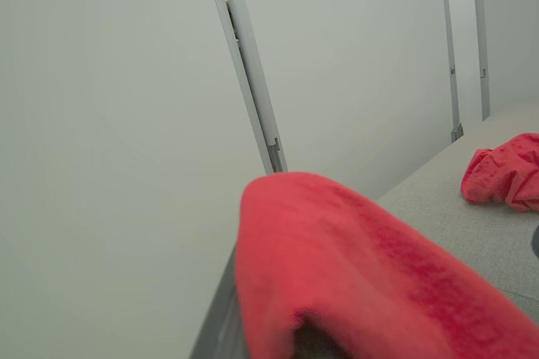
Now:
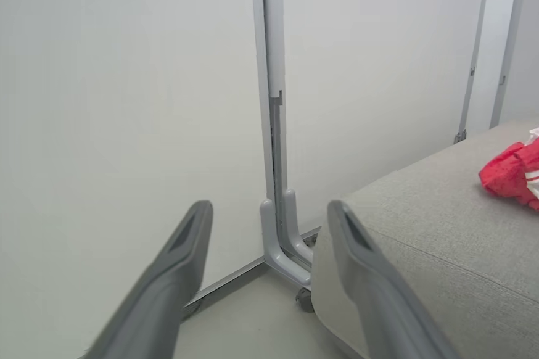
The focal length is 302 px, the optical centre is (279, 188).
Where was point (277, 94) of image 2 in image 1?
[273, 142]
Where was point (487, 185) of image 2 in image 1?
[465, 196]
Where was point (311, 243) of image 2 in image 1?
hidden
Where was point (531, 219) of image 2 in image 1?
[509, 218]
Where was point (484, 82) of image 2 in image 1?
[466, 77]
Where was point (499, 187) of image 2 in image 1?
[474, 196]
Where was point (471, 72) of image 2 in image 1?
[452, 70]
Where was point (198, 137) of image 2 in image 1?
[212, 193]
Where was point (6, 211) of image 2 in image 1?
[66, 291]
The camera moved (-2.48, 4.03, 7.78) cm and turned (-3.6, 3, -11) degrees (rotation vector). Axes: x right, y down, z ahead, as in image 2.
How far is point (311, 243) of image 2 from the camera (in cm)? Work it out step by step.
Match in image 1: hidden, so can't triangulate
Estimated depth ≈ 96.5 cm
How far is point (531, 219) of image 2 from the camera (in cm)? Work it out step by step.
Match in image 1: (509, 218)
Lens distortion: too large to triangulate
Estimated depth ≈ 38.7 cm
